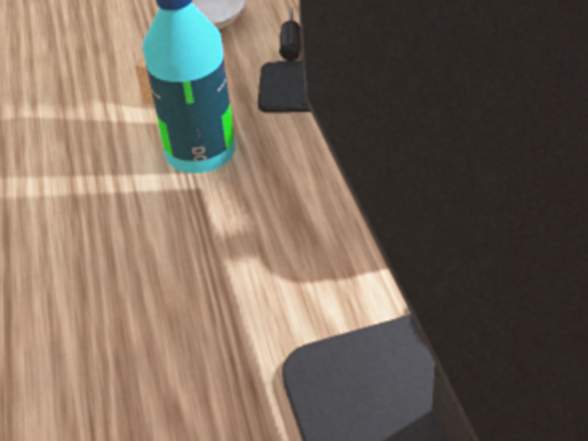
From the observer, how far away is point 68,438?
65.8cm

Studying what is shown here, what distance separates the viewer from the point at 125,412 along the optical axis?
0.670m

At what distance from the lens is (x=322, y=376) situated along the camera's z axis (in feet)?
2.192

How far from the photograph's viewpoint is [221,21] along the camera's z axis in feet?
3.170

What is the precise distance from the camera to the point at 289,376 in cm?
67.0

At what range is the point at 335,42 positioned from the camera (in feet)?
1.970

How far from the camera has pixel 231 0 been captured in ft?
3.335

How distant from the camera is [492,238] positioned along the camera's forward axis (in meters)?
0.415
